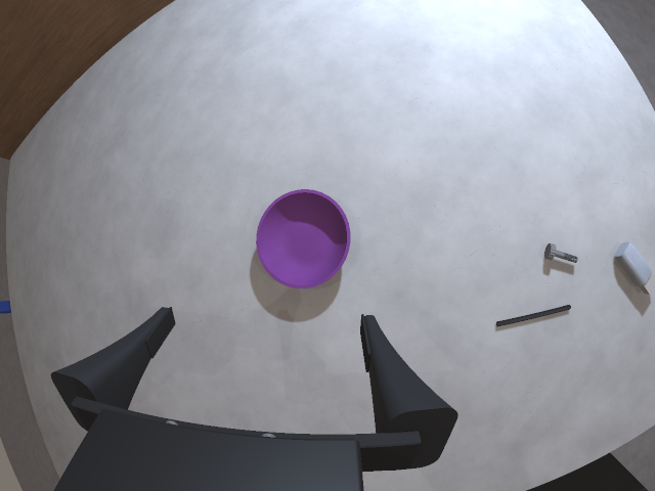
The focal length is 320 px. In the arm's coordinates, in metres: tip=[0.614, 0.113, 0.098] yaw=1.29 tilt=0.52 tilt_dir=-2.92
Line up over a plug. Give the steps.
Plug: pixel (636, 267)
Where the gripper would land: (323, 302)
Offset right in the image ≈ 0.306 m
Offset up in the image ≈ 0.028 m
Image right, in the arm's axes = (cos(yaw), sin(yaw)) = (cos(1.29), sin(1.29)) = (0.277, 0.961)
Image up, in the arm's axes = (-sin(yaw), cos(yaw)) = (-0.961, 0.277)
Move = offset right · image right + offset up · image up = 0.306 · (0.277, 0.961) + 0.028 · (-0.961, 0.277) = (0.058, 0.302) m
Target = tip + move = (0.614, 0.113) + (0.058, 0.302) = (0.672, 0.415) m
Length of the move = √(0.058² + 0.302²) = 0.308 m
Lined up to begin with (within 0.02 m)? 0.308 ≥ 0.02, so no
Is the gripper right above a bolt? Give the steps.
Bolt: pixel (558, 254)
Where the gripper would land: (323, 302)
Offset right in the image ≈ 0.218 m
Offset up in the image ≈ 0.043 m
Image right, in the arm's axes = (cos(yaw), sin(yaw)) = (cos(1.29), sin(1.29)) = (0.277, 0.961)
Image up, in the arm's axes = (-sin(yaw), cos(yaw)) = (-0.961, 0.277)
Move = offset right · image right + offset up · image up = 0.218 · (0.277, 0.961) + 0.043 · (-0.961, 0.277) = (0.019, 0.221) m
Target = tip + move = (0.614, 0.113) + (0.019, 0.221) = (0.633, 0.334) m
Length of the move = √(0.019² + 0.221²) = 0.222 m
Lined up (within 0.02 m)? 0.222 ≥ 0.02, so no
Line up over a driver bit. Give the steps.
Driver bit: pixel (533, 315)
Where the gripper would land: (323, 302)
Offset right in the image ≈ 0.195 m
Offset up in the image ≈ -0.011 m
Image right, in the arm's axes = (cos(yaw), sin(yaw)) = (cos(1.29), sin(1.29)) = (0.277, 0.961)
Image up, in the arm's axes = (-sin(yaw), cos(yaw)) = (-0.961, 0.277)
Move = offset right · image right + offset up · image up = 0.195 · (0.277, 0.961) + (-0.011) · (-0.961, 0.277) = (0.065, 0.184) m
Target = tip + move = (0.614, 0.113) + (0.065, 0.184) = (0.679, 0.297) m
Length of the move = √(0.065² + 0.184²) = 0.195 m
Lined up to begin with (within 0.02 m)? 0.195 ≥ 0.02, so no
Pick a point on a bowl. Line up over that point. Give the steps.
Bowl: pixel (303, 238)
Where the gripper would land: (323, 302)
Offset right in the image ≈ -0.019 m
Offset up in the image ≈ 0.059 m
Image right, in the arm's axes = (cos(yaw), sin(yaw)) = (cos(1.29), sin(1.29)) = (0.277, 0.961)
Image up, in the arm's axes = (-sin(yaw), cos(yaw)) = (-0.961, 0.277)
Move = offset right · image right + offset up · image up = -0.019 · (0.277, 0.961) + 0.059 · (-0.961, 0.277) = (-0.062, -0.002) m
Target = tip + move = (0.614, 0.113) + (-0.062, -0.002) = (0.552, 0.111) m
Length of the move = √((-0.062)² + (-0.002)²) = 0.062 m
Lined up to begin with (within 0.02 m)? 0.062 ≥ 0.02, so no
